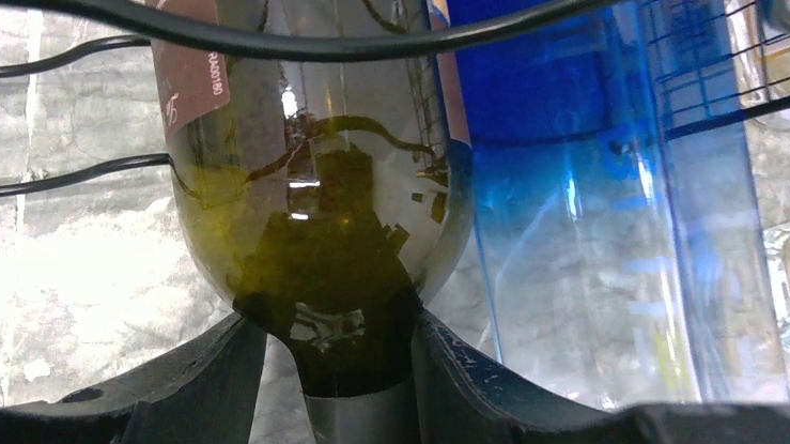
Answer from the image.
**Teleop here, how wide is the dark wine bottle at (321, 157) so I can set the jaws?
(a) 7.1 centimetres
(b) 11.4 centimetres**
a

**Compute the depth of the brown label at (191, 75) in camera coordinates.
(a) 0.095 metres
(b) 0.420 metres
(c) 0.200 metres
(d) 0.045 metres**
a

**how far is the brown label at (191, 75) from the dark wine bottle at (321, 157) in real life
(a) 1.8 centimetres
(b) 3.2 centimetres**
b

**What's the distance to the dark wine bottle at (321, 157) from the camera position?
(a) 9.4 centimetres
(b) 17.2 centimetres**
a

